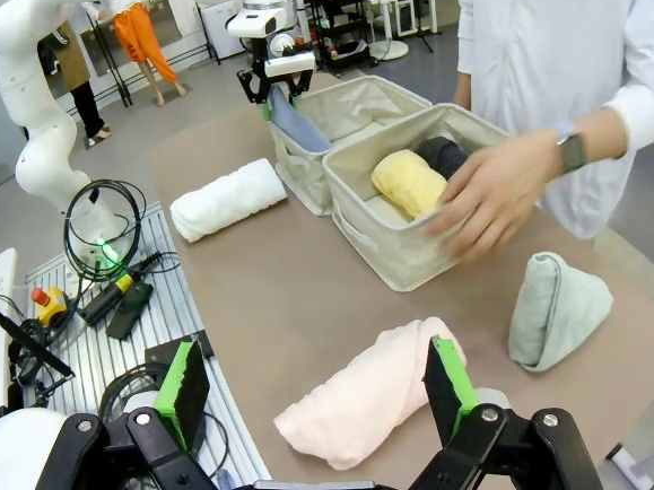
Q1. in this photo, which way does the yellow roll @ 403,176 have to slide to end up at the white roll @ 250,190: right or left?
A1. Left.

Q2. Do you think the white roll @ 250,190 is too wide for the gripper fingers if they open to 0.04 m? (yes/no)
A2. Yes.

